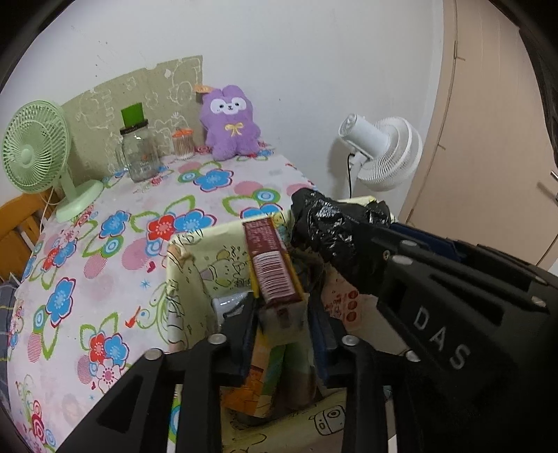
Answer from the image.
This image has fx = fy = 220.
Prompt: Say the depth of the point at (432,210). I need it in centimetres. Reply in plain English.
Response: From where the picture was taken, the point at (432,210) is about 95.8 cm away.

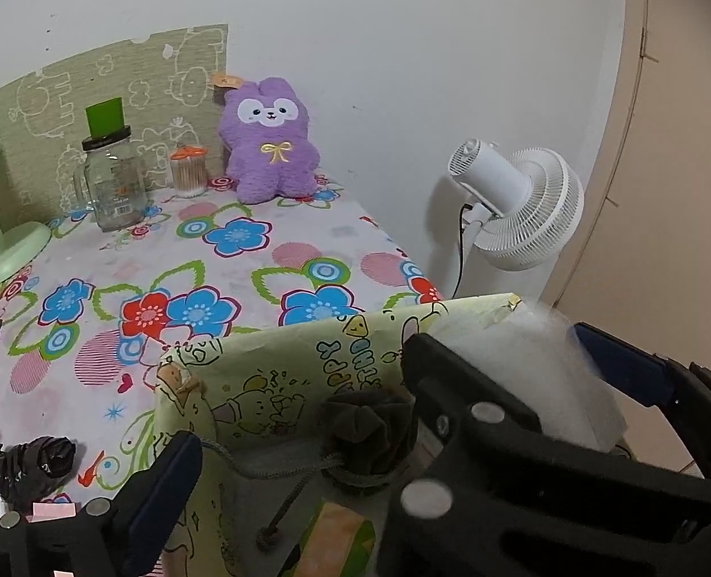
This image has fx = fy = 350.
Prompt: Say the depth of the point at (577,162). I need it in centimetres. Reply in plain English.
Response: From where the picture was taken, the point at (577,162) is about 89.1 cm away.

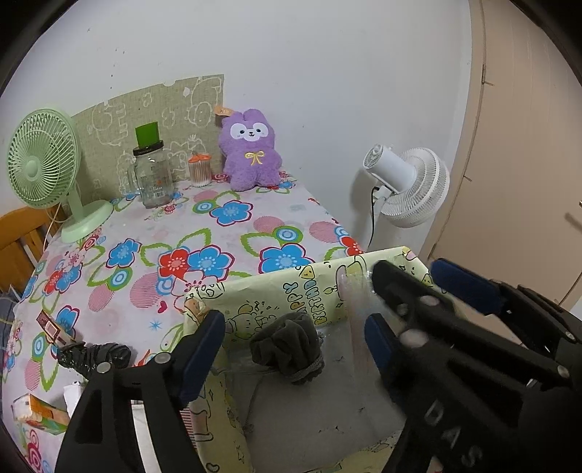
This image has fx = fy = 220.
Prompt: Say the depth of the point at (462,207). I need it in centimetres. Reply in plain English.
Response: From where the picture was taken, the point at (462,207) is about 86.2 cm away.

